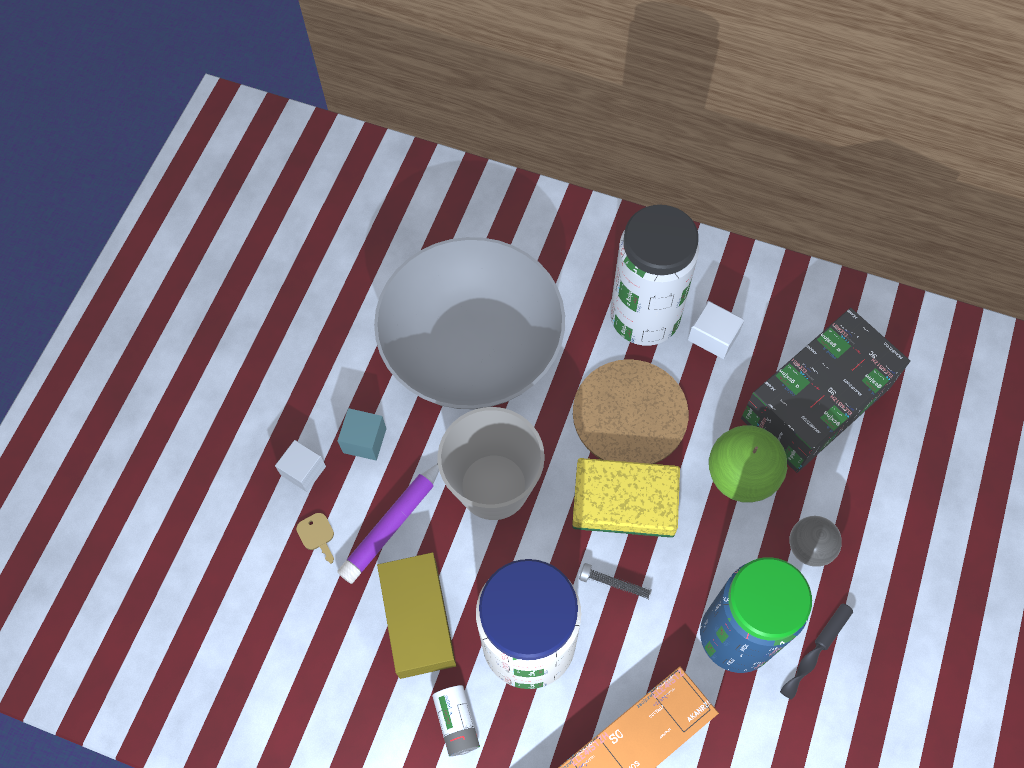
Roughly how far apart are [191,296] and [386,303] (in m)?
0.202

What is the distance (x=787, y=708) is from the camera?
917 mm

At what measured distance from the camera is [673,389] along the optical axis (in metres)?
1.026

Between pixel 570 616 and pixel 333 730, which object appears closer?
pixel 570 616

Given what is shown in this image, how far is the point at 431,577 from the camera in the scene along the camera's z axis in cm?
93.0

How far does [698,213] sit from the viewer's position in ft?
4.799

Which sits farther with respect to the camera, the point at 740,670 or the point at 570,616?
the point at 740,670

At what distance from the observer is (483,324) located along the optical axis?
1.055 m

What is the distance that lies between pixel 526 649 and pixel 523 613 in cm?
2.6

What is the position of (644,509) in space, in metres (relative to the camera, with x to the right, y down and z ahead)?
(0.113, 0.107, 0.959)

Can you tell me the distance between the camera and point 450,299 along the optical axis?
1062 millimetres

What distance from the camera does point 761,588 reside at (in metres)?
0.806

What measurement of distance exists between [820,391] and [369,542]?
0.407 metres

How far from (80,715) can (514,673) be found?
368 millimetres

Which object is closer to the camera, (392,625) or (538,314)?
(392,625)

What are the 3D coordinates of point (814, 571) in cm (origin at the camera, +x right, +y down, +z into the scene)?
(25.9, 16.1, 96.1)

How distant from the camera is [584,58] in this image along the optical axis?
4.165 feet
